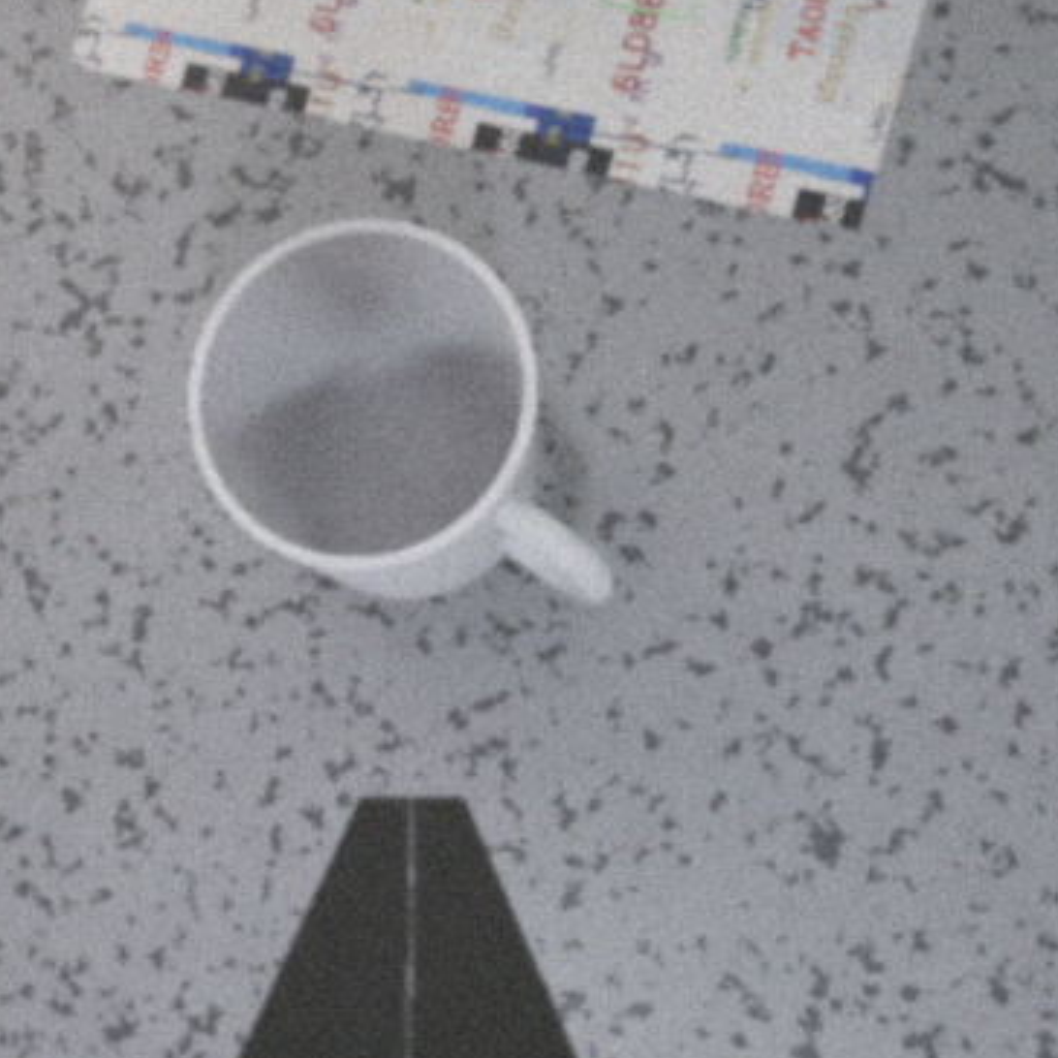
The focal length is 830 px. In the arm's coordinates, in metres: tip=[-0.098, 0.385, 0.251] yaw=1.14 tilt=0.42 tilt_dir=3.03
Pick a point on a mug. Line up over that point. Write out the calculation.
Mug: at (379, 414)
Going straight down, the gripper lands at: (483, 738)
Error right in the image: about -0.038 m
Error up in the image: about 0.114 m
Image right, in the arm's axes = (cos(yaw), sin(yaw)) = (cos(1.14), sin(1.14)) = (0.418, 0.909)
Image up, in the arm's axes = (-sin(yaw), cos(yaw)) = (-0.909, 0.418)
Move = error right * image right + error up * image up = -0.038 * (0.418, 0.909) + 0.114 * (-0.909, 0.418) = (-0.120, 0.013) m
Target = tip + move = (-0.098, 0.385) + (-0.120, 0.013) = (-0.218, 0.398) m
Length of the move = sqrt((-0.120)^2 + 0.013^2) = 0.121 m
Lined up before moving (within 0.02 m)? 0.121 >= 0.02, so no
